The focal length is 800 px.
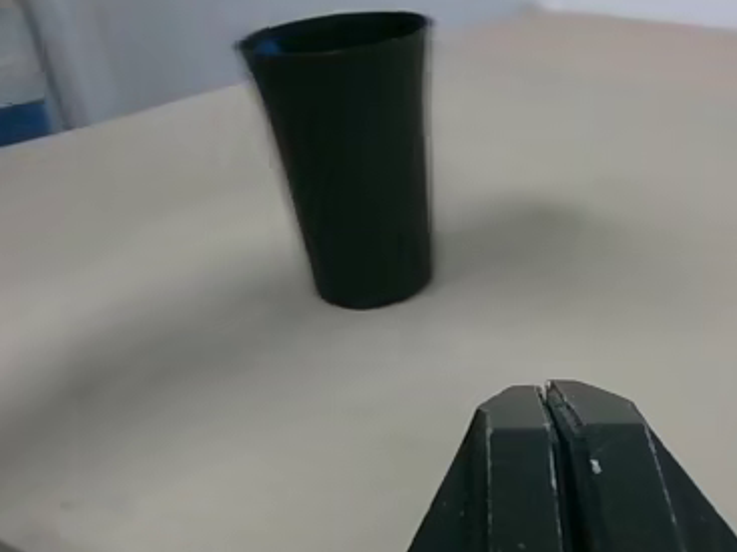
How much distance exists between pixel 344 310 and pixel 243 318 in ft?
0.136

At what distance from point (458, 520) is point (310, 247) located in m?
0.263

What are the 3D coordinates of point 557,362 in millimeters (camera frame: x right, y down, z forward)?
(66, 30, 272)

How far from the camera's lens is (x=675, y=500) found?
2.62 inches

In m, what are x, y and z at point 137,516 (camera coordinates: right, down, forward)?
(-0.067, 0.071, 0.236)

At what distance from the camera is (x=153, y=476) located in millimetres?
251

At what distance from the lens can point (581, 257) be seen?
0.339m

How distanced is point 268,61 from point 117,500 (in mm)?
156

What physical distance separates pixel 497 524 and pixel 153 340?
27.7cm

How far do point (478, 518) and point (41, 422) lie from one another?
0.830 ft

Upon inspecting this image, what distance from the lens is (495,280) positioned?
332 mm

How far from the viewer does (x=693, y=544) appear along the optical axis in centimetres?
6.2

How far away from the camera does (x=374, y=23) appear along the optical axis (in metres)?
0.332

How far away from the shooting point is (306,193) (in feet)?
1.029

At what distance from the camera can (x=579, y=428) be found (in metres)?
0.077

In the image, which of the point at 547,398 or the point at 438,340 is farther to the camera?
the point at 438,340

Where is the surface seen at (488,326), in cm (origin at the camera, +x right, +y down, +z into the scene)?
(4.6, 1.9, 30.0)

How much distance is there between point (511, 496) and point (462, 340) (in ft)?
0.744

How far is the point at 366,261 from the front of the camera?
317 millimetres
